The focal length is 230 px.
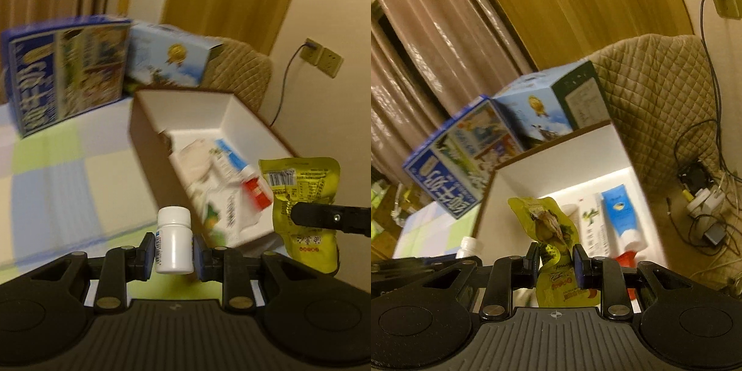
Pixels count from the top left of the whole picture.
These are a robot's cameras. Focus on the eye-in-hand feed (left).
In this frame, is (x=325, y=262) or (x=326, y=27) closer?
(x=325, y=262)

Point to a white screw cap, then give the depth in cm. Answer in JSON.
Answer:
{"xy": [174, 216], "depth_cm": 15.8}

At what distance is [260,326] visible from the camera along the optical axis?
0.052 metres

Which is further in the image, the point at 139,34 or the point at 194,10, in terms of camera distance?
the point at 194,10

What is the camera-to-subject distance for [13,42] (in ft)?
0.777

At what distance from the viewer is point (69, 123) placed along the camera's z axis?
1.495ft

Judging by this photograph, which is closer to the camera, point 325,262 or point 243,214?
point 325,262

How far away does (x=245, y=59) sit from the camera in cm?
71.5

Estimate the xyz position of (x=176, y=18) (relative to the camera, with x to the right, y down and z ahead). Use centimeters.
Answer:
(-2.0, -49.1, 53.4)

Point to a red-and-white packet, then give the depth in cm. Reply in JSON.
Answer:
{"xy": [256, 191], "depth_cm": 42.5}

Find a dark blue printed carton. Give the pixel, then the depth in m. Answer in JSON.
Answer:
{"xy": [66, 72], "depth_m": 0.374}

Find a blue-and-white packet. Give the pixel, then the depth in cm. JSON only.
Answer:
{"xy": [231, 154], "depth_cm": 50.6}

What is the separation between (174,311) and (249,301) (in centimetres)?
2.3

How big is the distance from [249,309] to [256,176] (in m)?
0.406

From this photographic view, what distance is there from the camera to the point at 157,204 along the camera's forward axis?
0.363 m

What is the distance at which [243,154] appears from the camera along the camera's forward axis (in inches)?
20.31

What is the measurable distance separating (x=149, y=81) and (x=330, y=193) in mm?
511

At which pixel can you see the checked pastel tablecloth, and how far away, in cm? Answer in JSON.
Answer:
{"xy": [38, 185], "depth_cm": 33.1}

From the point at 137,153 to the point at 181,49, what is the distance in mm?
264

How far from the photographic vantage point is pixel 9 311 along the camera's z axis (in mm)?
43

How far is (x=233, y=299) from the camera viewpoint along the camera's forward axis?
0.209ft

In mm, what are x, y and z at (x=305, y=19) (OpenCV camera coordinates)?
(469, -632, 601)

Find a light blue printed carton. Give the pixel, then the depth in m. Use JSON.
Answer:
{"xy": [169, 57], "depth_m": 0.476}
